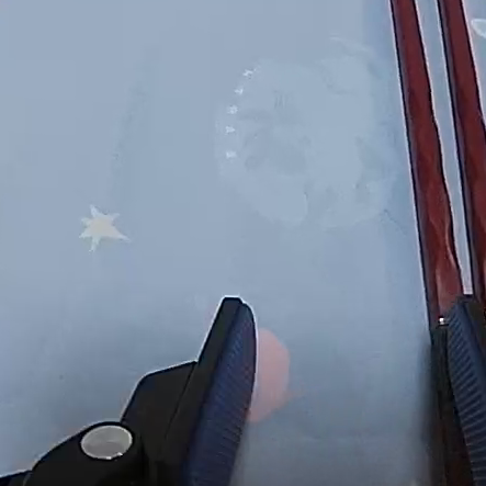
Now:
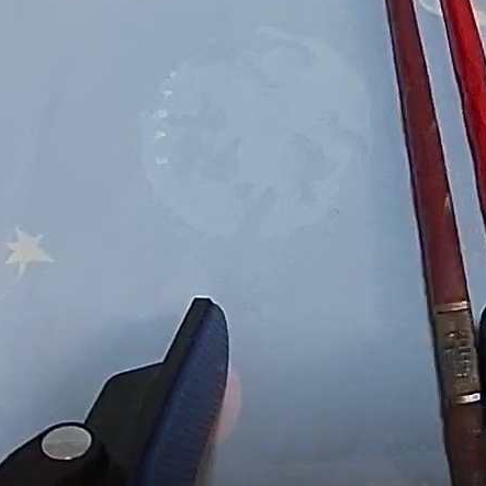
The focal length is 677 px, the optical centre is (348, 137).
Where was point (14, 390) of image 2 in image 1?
[80, 352]
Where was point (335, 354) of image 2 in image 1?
[375, 342]
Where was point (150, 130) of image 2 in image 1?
[221, 124]
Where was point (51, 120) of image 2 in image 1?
[127, 105]
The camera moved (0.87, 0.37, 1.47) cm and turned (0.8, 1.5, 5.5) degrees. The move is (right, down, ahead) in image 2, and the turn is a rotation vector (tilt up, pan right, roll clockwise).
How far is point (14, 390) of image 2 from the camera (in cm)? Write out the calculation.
Same point in image 1: (80, 352)
Lens distortion: too large to triangulate
Depth ~ 10.9 cm
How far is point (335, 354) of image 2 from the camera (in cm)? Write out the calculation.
Same point in image 1: (375, 342)
Lens distortion: too large to triangulate
Depth ~ 12.1 cm
